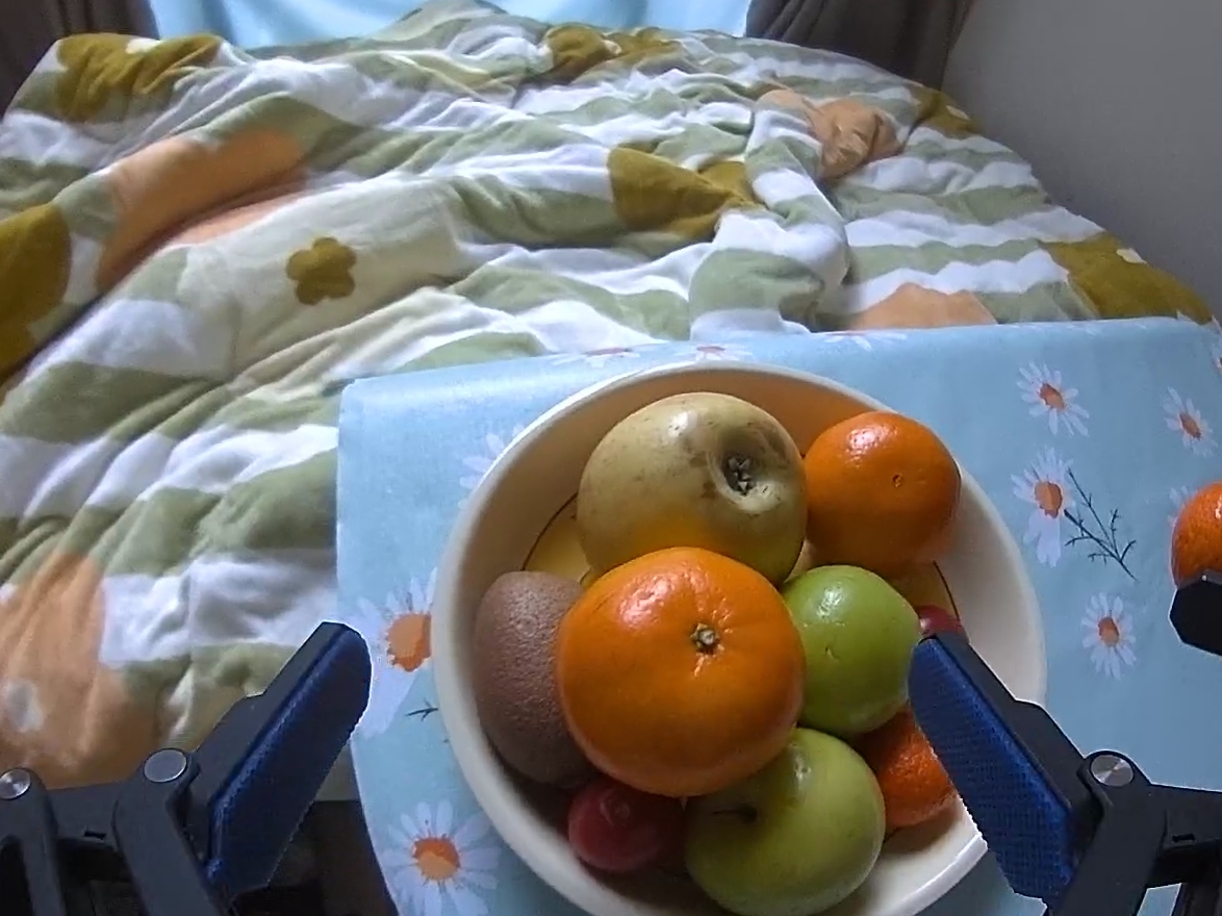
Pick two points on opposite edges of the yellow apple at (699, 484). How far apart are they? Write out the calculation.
True size ≈ 6.5 cm
Edges: (580, 477), (807, 491)
Apparent size = √((807 − 580)² + (491 − 477)²) = 227 px
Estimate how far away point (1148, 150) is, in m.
0.741
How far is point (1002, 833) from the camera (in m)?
0.071
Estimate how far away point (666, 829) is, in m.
0.137
